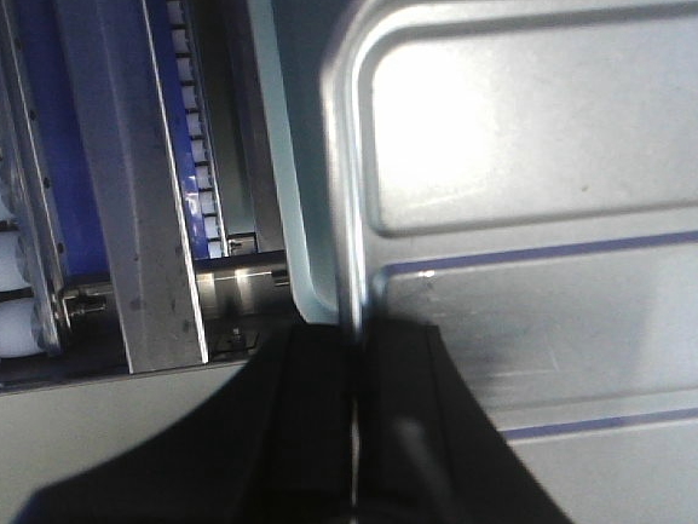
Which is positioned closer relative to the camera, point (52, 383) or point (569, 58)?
point (569, 58)

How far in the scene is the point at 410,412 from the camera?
0.082m

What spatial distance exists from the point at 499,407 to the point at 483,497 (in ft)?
0.238

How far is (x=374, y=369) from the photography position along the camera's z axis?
9.2cm

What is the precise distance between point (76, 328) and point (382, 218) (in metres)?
0.252

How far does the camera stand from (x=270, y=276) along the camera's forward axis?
0.312 metres

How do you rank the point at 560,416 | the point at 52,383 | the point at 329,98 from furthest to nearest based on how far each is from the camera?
the point at 52,383, the point at 560,416, the point at 329,98

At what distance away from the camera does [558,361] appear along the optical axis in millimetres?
132

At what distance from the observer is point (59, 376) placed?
30.5 centimetres

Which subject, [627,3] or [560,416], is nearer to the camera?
[627,3]

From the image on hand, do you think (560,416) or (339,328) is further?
(560,416)

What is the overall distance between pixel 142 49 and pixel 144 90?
0.018 meters

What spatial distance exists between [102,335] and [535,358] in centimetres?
24.7

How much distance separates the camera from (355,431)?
0.092m

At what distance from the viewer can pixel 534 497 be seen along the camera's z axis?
0.066 m

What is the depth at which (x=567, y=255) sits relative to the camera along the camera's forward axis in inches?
4.73

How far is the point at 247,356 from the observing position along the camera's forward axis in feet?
0.992

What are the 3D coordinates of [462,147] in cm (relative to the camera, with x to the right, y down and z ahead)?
(2.1, -2.1, 11.0)

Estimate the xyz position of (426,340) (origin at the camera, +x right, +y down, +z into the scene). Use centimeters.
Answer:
(1.3, 1.3, 10.1)

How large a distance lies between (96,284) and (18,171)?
2.57 inches

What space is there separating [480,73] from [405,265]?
0.038 m

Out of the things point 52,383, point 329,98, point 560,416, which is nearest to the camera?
point 329,98

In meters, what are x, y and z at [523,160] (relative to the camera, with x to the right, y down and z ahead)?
(0.033, -0.019, 0.112)
